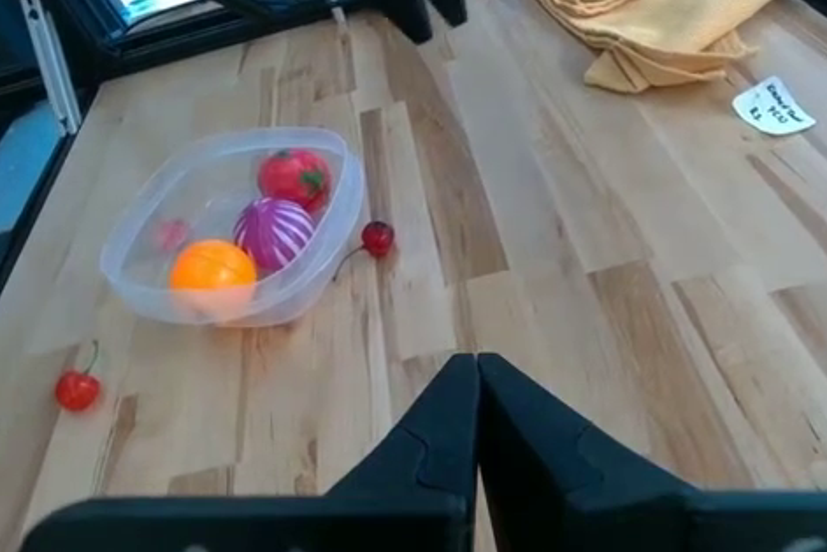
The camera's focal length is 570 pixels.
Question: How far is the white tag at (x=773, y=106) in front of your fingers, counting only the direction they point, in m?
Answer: 0.347 metres

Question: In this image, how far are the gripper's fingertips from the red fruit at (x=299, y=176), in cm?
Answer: 33.8 centimetres

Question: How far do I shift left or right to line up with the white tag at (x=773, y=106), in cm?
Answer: 24.8 centimetres to the right

